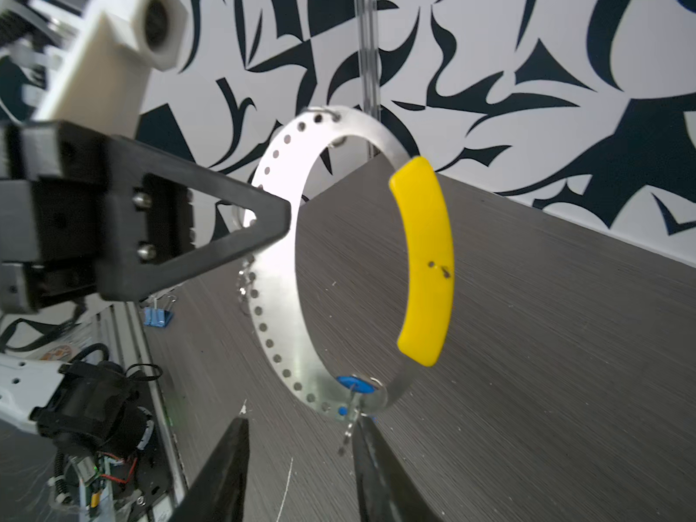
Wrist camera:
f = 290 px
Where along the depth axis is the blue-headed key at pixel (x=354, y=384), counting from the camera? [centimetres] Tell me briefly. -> Close to 14.0 centimeters.
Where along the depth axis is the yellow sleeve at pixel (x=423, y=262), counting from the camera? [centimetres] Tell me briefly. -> Close to 12.9 centimeters.
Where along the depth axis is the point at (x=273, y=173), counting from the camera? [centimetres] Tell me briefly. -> Close to 13.3 centimeters.
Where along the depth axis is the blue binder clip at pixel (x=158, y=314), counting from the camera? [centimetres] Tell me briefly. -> Close to 51.5 centimeters.
